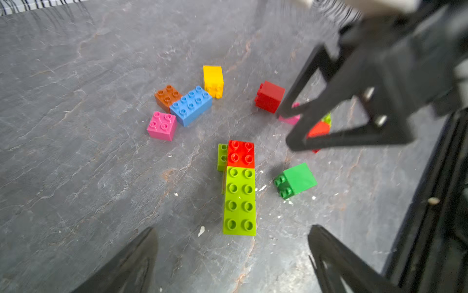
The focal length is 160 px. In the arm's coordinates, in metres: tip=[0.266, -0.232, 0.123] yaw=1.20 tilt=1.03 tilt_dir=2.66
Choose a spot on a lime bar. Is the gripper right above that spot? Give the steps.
Lime bar: at (238, 203)
Spot straight below the gripper: (214, 247)
Offset right in the picture ≈ 0.019 m
Offset up in the picture ≈ 0.035 m
Picture right, in the arm's axes = (cos(yaw), sin(yaw)) = (cos(1.20), sin(1.20)) = (0.362, 0.932)
Picture up, in the arm's axes = (-sin(yaw), cos(yaw)) = (-0.932, 0.362)
Move = offset right × picture right + offset up × picture up = 0.019 × (0.362, 0.932) + 0.035 × (-0.932, 0.362) = (-0.026, 0.030) m
New position = tip + move = (0.266, -0.232) + (-0.026, 0.030) = (0.240, -0.202) m
Length of the move = √((-0.026)² + 0.030²) = 0.040 m
Lined up (within 0.02 m)? 0.040 ≥ 0.02, so no
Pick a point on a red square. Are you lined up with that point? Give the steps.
Red square: at (241, 155)
Spot straight below the gripper: (214, 247)
Offset right in the picture ≈ 0.021 m
Offset up in the picture ≈ 0.086 m
Picture right, in the arm's axes = (cos(yaw), sin(yaw)) = (cos(1.20), sin(1.20)) = (0.362, 0.932)
Picture up, in the arm's axes = (-sin(yaw), cos(yaw)) = (-0.932, 0.362)
Move = offset right × picture right + offset up × picture up = 0.021 × (0.362, 0.932) + 0.086 × (-0.932, 0.362) = (-0.073, 0.051) m
New position = tip + move = (0.266, -0.232) + (-0.073, 0.051) = (0.193, -0.181) m
Length of the move = √((-0.073)² + 0.051²) = 0.089 m
Lined up (within 0.02 m)? 0.089 ≥ 0.02, so no
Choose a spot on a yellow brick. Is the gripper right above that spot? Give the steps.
Yellow brick: at (213, 80)
Spot straight below the gripper: (214, 247)
Offset right in the picture ≈ -0.017 m
Offset up in the picture ≈ 0.223 m
Picture right, in the arm's axes = (cos(yaw), sin(yaw)) = (cos(1.20), sin(1.20)) = (0.362, 0.932)
Picture up, in the arm's axes = (-sin(yaw), cos(yaw)) = (-0.932, 0.362)
Move = offset right × picture right + offset up × picture up = -0.017 × (0.362, 0.932) + 0.223 × (-0.932, 0.362) = (-0.214, 0.065) m
New position = tip + move = (0.266, -0.232) + (-0.214, 0.065) = (0.052, -0.167) m
Length of the move = √((-0.214)² + 0.065²) = 0.224 m
Lined up (within 0.02 m)? 0.224 ≥ 0.02, so no
